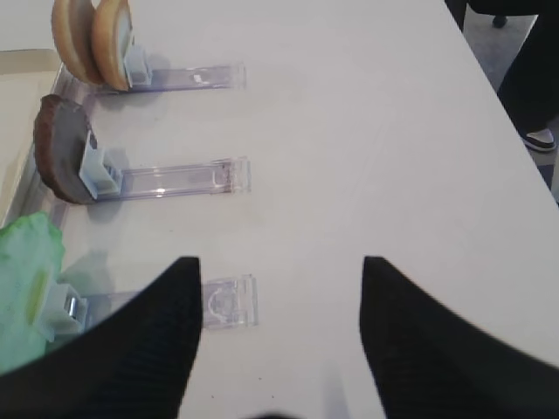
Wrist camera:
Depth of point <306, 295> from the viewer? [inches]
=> Approximately 13.1 in.
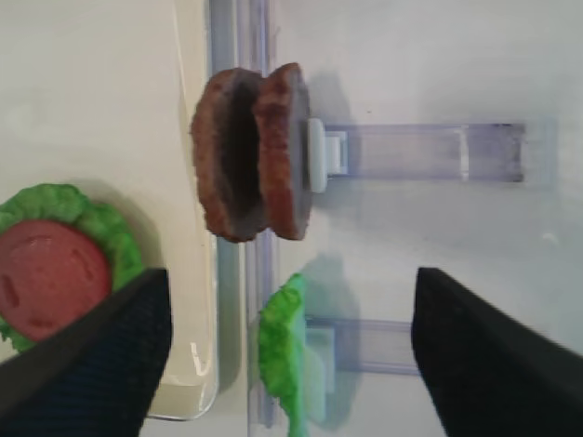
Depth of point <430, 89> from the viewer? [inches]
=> Approximately 10.6 in.
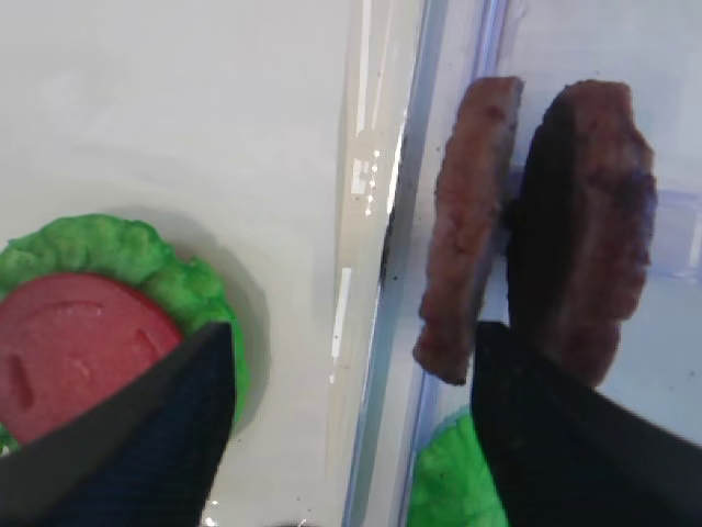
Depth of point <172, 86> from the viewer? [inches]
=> Approximately 8.6 in.
